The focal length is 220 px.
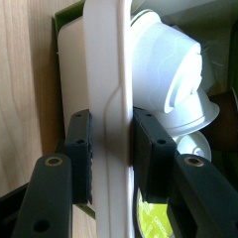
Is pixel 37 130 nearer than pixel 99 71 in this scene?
No

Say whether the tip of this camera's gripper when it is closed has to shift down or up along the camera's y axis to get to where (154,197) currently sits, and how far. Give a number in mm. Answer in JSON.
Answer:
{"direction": "down", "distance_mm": 21}

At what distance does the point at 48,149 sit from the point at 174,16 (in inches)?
5.17

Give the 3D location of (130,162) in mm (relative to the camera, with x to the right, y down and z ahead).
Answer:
(4, 18, 91)

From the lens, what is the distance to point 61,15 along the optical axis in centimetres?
13.9

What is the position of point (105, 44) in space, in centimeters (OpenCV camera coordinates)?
(-0.5, -2.8, 8.0)

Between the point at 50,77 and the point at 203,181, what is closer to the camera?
the point at 203,181

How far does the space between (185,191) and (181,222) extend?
11 mm

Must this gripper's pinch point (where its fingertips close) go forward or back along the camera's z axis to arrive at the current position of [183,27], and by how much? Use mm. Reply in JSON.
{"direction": "forward", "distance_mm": 76}

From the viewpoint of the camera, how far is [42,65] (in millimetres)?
129

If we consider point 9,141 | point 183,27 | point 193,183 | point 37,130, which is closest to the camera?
point 193,183

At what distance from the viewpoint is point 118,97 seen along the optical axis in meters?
0.09

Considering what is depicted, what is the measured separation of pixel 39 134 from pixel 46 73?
3.9 centimetres

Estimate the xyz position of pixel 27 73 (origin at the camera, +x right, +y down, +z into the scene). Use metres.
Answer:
(-0.053, -0.026, 0.118)

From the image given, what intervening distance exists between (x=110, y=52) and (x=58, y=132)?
0.09m

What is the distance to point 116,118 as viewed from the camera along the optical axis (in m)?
0.09

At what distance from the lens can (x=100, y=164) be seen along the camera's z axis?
0.306ft

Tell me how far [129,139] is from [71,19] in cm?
9.9

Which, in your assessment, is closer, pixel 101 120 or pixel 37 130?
pixel 101 120

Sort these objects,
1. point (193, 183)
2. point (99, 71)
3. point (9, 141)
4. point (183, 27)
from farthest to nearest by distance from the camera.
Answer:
point (183, 27) > point (9, 141) > point (99, 71) > point (193, 183)

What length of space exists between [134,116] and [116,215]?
0.04 meters

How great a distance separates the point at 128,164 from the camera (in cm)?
9.1

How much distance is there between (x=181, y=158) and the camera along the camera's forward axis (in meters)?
0.07

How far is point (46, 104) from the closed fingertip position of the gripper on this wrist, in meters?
0.05

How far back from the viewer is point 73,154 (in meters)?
0.07

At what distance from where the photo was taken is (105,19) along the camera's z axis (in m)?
0.08

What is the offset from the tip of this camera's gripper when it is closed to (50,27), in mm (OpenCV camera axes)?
(-39, -68, 26)
